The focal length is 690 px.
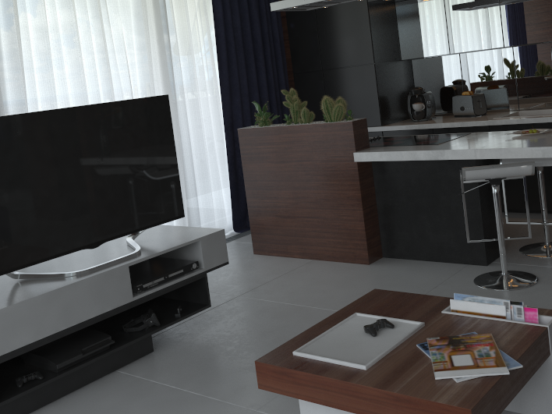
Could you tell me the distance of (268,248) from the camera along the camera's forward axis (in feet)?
17.1

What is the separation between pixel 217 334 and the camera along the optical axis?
3.77 meters

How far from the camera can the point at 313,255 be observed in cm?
494

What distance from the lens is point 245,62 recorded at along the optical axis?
20.4ft

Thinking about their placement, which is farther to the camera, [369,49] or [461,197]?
[369,49]

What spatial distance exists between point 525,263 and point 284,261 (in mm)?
1646

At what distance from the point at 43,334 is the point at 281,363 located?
1218 mm

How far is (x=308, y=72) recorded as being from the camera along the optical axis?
21.3ft

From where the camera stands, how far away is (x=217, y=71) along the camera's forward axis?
597 centimetres

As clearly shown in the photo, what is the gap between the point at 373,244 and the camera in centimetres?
468

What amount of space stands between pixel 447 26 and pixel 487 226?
240 cm

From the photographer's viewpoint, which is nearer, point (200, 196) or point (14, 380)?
point (14, 380)

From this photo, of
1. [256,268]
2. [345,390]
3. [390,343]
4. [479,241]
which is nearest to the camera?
[345,390]

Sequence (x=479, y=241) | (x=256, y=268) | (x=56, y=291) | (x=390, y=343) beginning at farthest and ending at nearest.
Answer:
(x=256, y=268)
(x=479, y=241)
(x=56, y=291)
(x=390, y=343)

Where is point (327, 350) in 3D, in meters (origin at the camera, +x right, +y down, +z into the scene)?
(0.18, 0.50, 2.48)

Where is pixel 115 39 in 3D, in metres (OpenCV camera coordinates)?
(-1.23, -1.27, 5.15)

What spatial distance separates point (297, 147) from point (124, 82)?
1479mm

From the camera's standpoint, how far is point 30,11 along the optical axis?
463 cm

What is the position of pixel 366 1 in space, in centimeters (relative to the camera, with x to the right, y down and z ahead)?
(80, -180, 589)

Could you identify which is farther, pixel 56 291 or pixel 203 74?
pixel 203 74

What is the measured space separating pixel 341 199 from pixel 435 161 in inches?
27.4

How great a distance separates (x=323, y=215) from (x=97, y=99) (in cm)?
186

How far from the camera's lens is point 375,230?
4.70 metres
